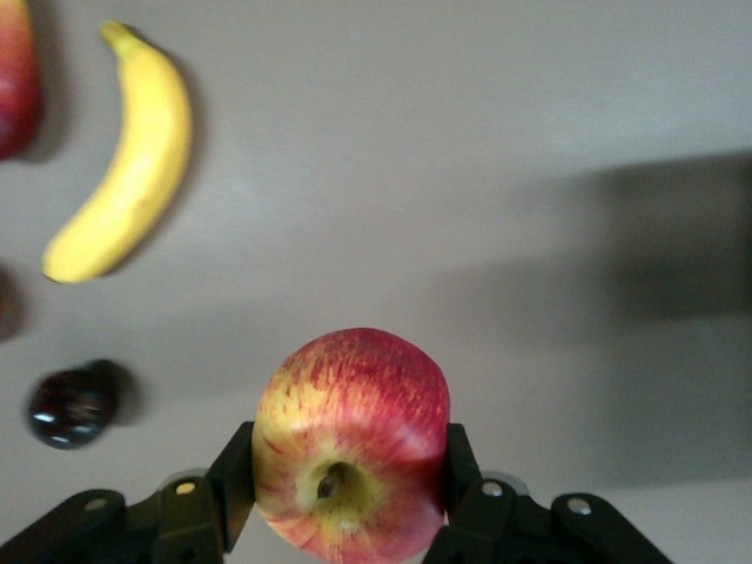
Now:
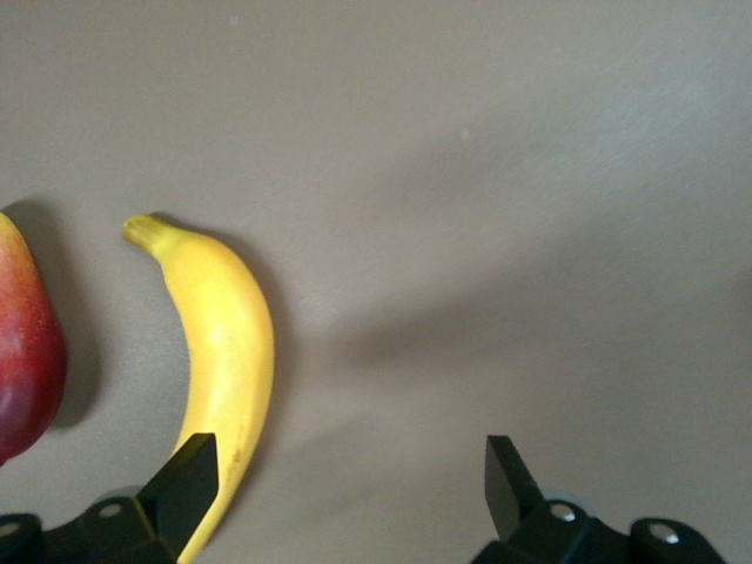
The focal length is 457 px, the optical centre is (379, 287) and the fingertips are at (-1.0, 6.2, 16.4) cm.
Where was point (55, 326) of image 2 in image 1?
[38, 83]
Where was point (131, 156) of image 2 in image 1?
out of view
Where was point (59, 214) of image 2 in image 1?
[57, 4]
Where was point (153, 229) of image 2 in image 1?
[120, 34]
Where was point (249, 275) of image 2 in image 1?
[182, 88]
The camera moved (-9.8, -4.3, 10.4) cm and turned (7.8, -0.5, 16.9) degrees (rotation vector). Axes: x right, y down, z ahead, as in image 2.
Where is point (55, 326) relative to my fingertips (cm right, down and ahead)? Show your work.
In image 1: (38, 83)
Lens distortion: small
Corrected for the turn = (38, 83) rotated by (-7.8, 0.5, -16.9) degrees = (22, 255)
Disparity in y = 255 - 326 = -71 px
Pixels from centre = 255 - 287 = -32 px
Depth = (focal length * move down - pixels from centre * move ahead) / disparity = (457 * (-4.3) - (-32) * 10.4) / (-71) = (-1965.1 - (-332.8)) / (-71) = -1632.3 / (-71) = 23.0 cm
Right of the camera ≈ -16.5 cm
Down from the camera ≈ 2.0 cm
From the fingertips = (right, down, depth) - fingertips = (-16.5, 2.0, 23.0) - (-1.0, 6.2, 16.4) = (-15.5, -4.2, 6.6) cm
Between the fingers? no
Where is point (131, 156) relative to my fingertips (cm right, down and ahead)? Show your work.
In image 1: out of view, so can't triangulate
Depth by eye ≈ 23.3 cm
Right of the camera ≈ -12.8 cm
Down from the camera ≈ -6.7 cm
From the fingertips = (right, down, depth) - fingertips = (-12.8, -6.7, 23.3) - (-1.0, 6.2, 16.4) = (-11.8, -12.9, 6.9) cm
Between the fingers? no
